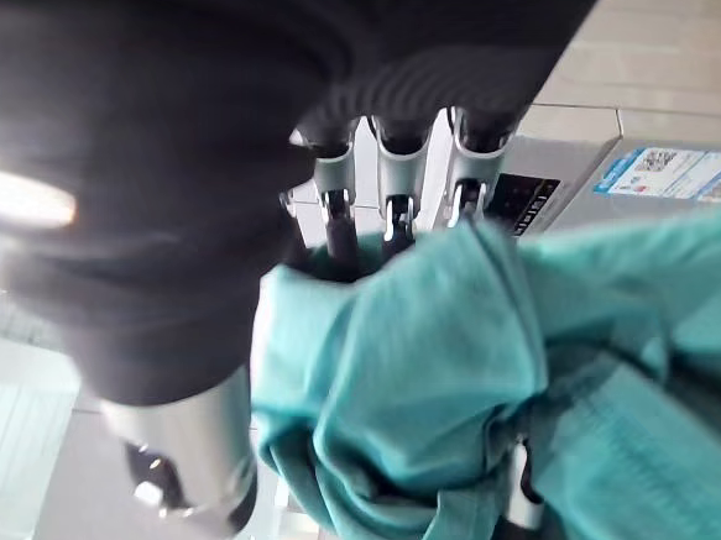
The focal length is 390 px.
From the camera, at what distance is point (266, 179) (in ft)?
0.232

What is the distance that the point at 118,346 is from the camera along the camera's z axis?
87 mm

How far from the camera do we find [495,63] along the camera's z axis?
3.79 inches

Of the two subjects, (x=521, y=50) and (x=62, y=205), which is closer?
(x=62, y=205)

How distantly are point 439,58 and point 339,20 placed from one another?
1.10 inches

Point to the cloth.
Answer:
(455, 377)

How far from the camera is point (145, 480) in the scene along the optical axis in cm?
13.4

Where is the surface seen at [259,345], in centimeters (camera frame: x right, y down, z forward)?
(-4.1, 3.0, 15.2)

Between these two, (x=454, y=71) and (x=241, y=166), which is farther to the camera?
(x=454, y=71)

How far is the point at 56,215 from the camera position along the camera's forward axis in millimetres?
62

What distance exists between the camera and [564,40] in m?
0.093

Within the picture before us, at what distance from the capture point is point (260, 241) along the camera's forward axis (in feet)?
0.269

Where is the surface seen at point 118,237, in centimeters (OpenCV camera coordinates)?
(-4.2, -0.6, 6.6)

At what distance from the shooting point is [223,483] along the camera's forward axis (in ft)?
0.456

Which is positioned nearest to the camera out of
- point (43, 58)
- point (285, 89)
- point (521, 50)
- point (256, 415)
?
point (43, 58)

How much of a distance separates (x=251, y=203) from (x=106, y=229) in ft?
0.080

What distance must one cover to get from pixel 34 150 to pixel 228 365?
0.209ft

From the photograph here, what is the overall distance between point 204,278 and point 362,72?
0.183 ft
